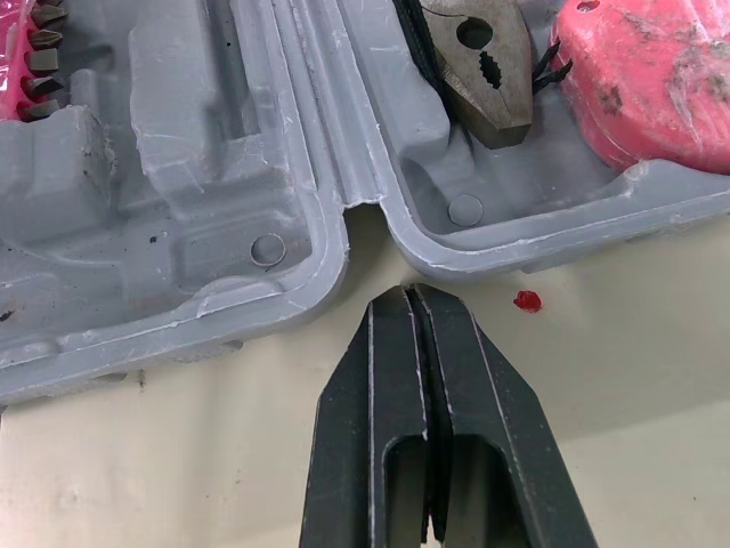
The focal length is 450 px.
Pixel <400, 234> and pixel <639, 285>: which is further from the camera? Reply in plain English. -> Between pixel <400, 234> and pixel <639, 285>, the one lying at greater depth is pixel <639, 285>.
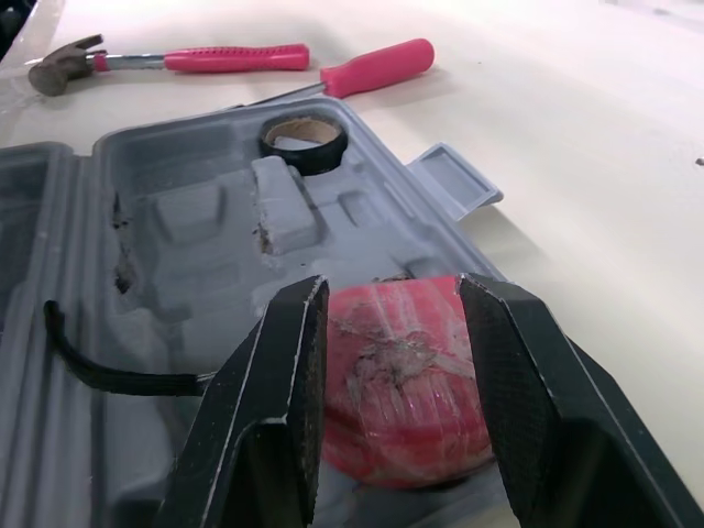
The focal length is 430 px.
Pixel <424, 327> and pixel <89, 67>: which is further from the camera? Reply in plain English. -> Between pixel <424, 327> and pixel <89, 67>, the one lying at greater depth is pixel <89, 67>.
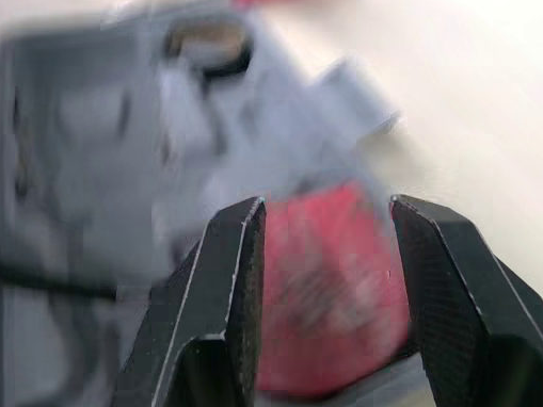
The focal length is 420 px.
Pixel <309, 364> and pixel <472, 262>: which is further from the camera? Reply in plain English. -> Between pixel <309, 364> and pixel <472, 262>, the one lying at greater depth is pixel <309, 364>.
